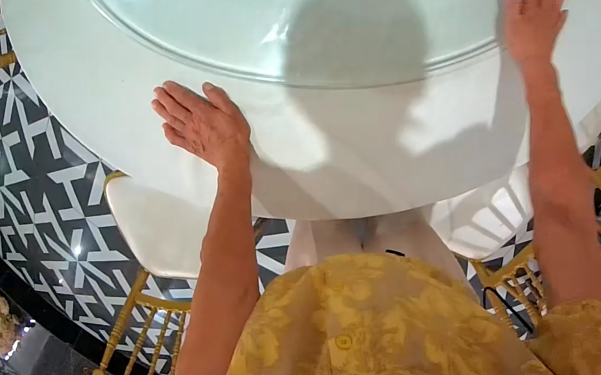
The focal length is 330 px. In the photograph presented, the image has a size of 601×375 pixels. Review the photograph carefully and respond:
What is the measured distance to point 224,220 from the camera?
0.41m

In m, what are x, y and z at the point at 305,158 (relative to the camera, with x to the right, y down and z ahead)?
(0.008, -0.046, 0.527)

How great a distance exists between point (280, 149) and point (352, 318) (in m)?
0.31

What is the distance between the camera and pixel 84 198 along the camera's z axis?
4.809 ft

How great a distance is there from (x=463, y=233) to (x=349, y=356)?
81.4 cm

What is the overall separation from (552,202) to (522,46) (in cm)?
22.5

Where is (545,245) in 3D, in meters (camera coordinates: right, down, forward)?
(0.268, 0.073, 0.294)

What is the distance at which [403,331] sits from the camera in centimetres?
25.9

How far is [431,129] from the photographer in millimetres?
490

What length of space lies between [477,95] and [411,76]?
11.6 cm

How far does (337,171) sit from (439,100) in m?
0.20

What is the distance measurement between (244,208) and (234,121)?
0.14 m

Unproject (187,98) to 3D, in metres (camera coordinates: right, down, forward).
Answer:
(-0.177, -0.130, 0.476)

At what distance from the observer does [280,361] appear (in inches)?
9.98

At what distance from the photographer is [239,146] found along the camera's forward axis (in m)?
0.48

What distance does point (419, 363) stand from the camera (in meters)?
0.23

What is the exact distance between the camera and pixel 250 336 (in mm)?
269

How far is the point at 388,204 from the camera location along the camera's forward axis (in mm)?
567
